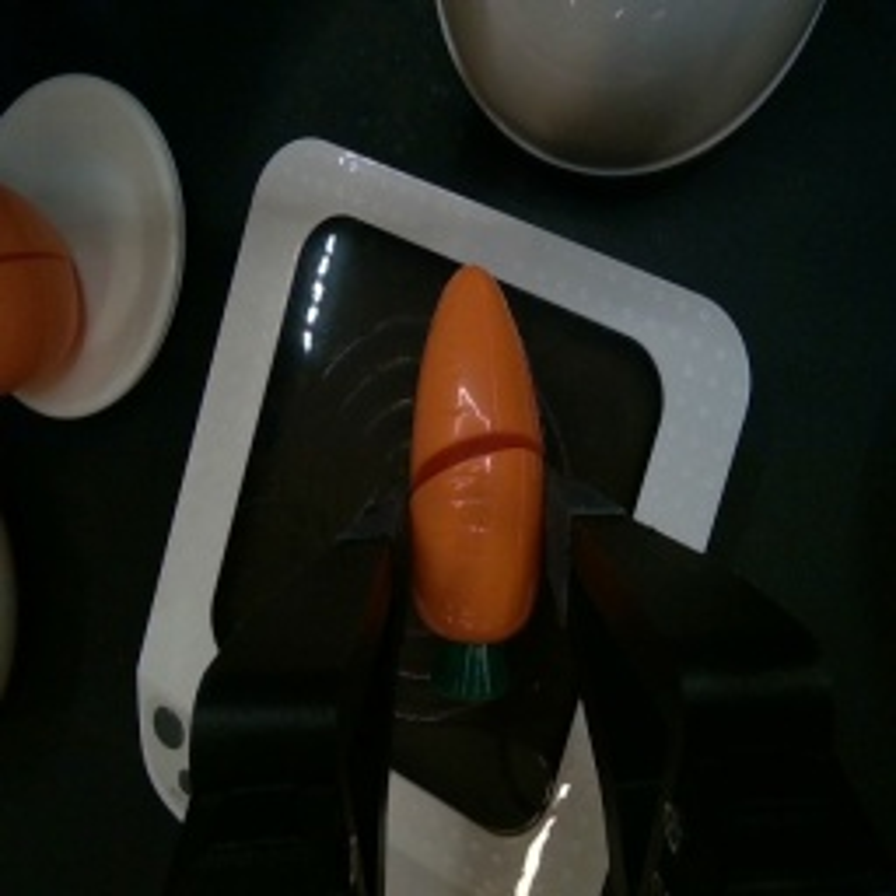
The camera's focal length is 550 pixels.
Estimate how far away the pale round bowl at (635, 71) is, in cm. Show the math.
Actual size: about 9.1 cm
Edges: (467, 87), (775, 87)
Size in pixels = 775 - 467 = 308 px
Depth = focal length * actual size / size in pixels = 550 * 9.1 / 308 = 16.2 cm
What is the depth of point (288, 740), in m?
0.07
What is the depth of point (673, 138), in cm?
16.0
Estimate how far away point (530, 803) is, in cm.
16.4
